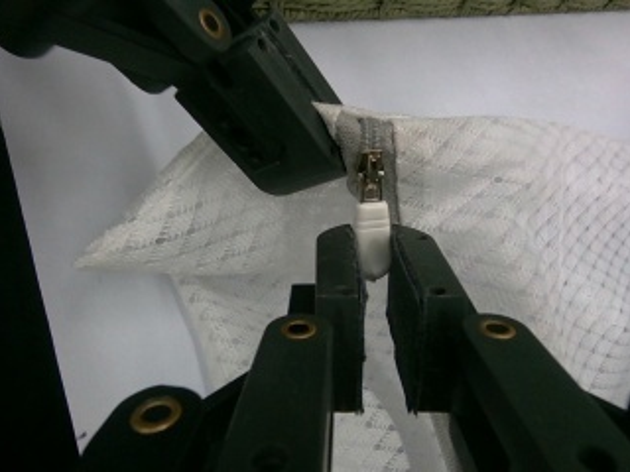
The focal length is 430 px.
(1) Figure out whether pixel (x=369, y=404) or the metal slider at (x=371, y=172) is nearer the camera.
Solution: the metal slider at (x=371, y=172)
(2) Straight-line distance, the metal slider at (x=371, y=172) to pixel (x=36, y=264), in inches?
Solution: around 4.1 inches
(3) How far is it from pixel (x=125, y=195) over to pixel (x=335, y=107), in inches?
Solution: around 3.6 inches
